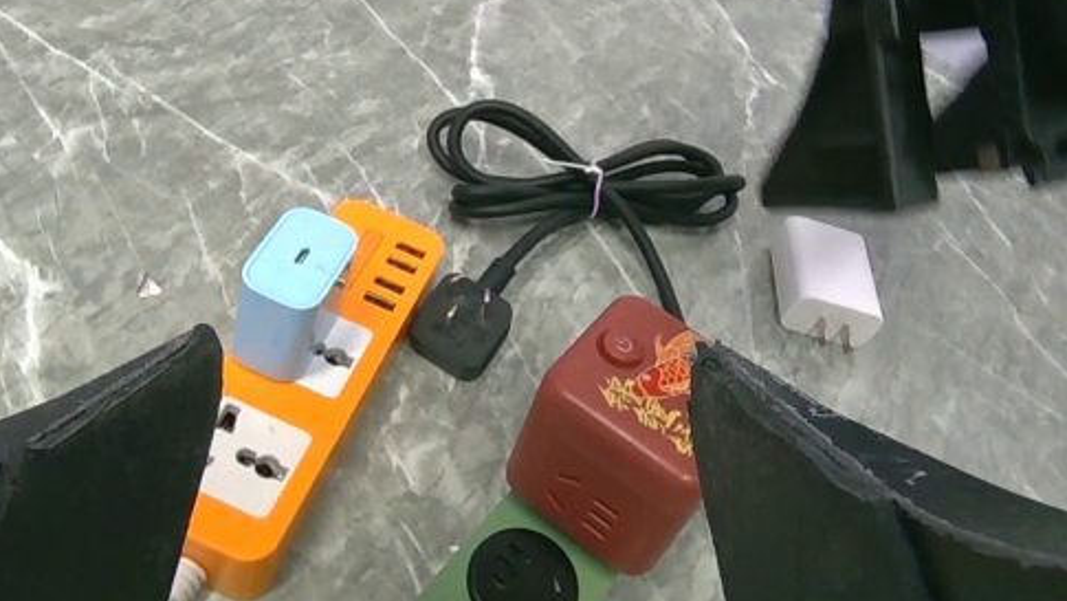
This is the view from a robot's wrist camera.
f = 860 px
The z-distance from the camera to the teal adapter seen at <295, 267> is 278 mm.
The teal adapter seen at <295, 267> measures 28 mm across.
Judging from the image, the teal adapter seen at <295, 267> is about 59 mm long.
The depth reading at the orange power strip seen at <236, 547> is 257 mm.
